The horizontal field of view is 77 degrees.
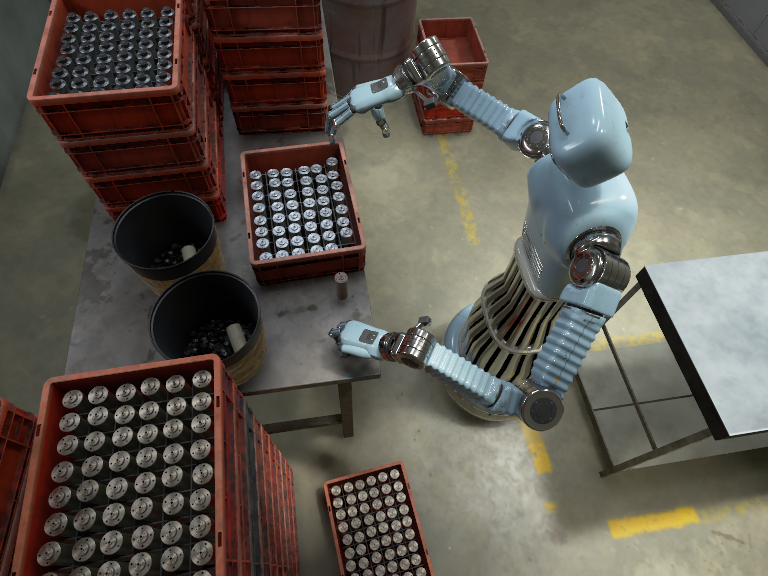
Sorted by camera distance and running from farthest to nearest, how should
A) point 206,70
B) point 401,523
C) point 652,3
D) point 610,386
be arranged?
1. point 652,3
2. point 610,386
3. point 401,523
4. point 206,70

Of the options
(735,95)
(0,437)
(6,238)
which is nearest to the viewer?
(0,437)

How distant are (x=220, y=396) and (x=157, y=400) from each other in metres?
0.14

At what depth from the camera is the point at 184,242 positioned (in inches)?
53.59

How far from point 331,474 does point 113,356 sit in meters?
0.97

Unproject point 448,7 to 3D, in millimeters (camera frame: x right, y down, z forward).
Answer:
(463, -2014, 3475)

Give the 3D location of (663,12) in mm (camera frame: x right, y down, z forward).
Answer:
(2060, -2031, 3567)

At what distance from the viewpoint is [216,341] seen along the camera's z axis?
3.940ft

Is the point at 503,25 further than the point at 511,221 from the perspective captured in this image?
Yes

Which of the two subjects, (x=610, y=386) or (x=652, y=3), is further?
(x=652, y=3)

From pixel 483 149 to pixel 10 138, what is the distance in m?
2.58

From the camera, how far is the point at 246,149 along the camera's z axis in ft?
5.14

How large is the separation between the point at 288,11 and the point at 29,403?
179.3 centimetres

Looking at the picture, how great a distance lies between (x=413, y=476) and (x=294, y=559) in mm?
519

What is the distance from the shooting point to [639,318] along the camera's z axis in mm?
2257

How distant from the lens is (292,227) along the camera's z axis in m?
1.29

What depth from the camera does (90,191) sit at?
8.164ft

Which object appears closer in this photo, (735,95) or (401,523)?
(401,523)

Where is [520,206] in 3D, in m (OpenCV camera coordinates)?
(0.724, -0.432, 2.567)

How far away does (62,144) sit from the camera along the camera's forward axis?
3.551 ft

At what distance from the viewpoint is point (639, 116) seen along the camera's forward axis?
2973 mm

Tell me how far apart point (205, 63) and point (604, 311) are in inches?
50.58

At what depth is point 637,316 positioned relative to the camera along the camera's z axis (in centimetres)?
226.1
